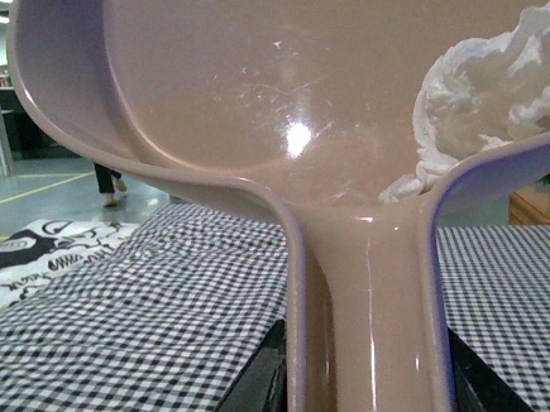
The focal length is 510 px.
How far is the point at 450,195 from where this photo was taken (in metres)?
0.094

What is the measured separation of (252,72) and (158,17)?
0.050 metres

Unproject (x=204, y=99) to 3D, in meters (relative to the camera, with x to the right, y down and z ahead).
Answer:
(-0.026, -0.040, 0.194)

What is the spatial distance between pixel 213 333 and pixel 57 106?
0.632m

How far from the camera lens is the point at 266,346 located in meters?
0.086

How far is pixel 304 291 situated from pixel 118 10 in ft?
0.573

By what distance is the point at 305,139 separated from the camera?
0.176 metres

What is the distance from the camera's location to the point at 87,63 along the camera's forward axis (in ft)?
0.664

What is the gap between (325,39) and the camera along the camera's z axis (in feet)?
0.618

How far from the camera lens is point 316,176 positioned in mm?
164

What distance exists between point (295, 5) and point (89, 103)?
85 mm

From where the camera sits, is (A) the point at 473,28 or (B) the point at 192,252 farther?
(B) the point at 192,252

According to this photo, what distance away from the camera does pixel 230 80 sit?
19.4 centimetres

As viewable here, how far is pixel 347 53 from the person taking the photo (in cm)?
18.4

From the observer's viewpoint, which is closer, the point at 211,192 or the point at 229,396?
the point at 229,396

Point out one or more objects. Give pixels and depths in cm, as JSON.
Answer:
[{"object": "pinkish-beige dustpan", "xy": [292, 73], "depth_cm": 18.8}, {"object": "trash", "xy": [519, 73], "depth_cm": 13.4}]

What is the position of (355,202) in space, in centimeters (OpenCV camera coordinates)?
(2.4, -0.1, 14.9)

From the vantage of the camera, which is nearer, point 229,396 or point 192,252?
point 229,396
